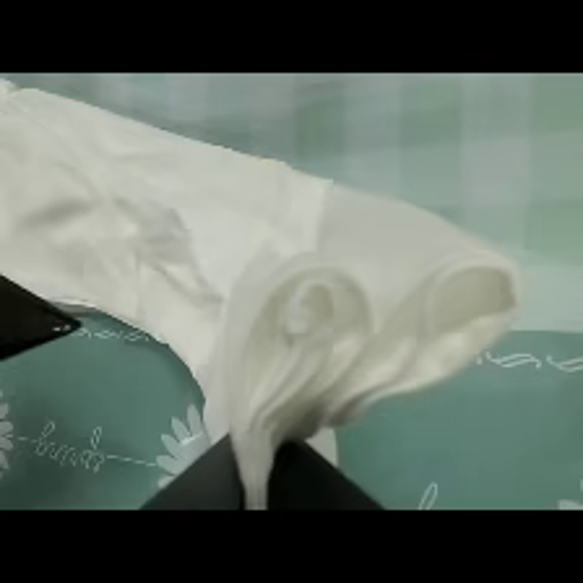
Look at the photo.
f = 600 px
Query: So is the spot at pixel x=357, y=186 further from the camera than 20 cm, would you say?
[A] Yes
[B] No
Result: A
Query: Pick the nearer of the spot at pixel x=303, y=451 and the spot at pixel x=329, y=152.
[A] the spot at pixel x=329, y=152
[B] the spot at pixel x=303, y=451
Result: B
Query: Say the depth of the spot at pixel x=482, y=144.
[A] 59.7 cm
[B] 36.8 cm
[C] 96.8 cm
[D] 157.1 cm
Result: B
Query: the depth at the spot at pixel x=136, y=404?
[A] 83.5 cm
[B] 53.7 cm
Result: B
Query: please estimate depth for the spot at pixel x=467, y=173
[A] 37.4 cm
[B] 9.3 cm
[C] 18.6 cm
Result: A
